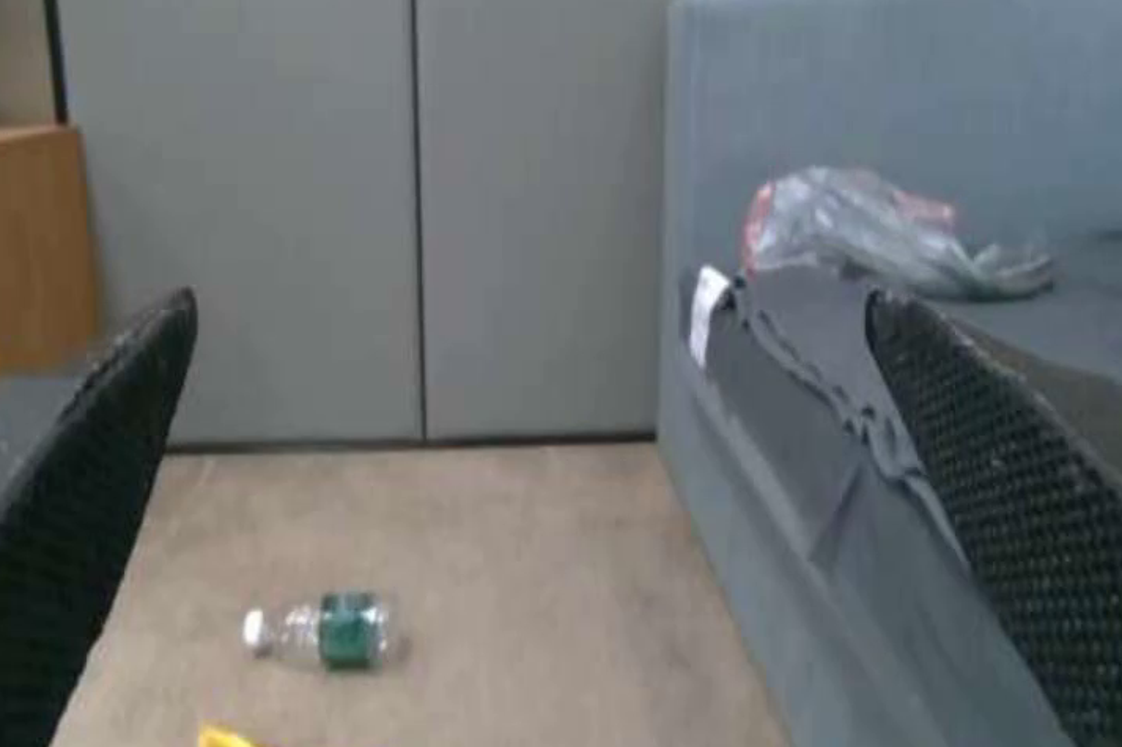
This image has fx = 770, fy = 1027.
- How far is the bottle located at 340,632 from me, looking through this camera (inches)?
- That's 33.7 inches.
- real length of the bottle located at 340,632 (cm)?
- 17.8 centimeters, roughly.
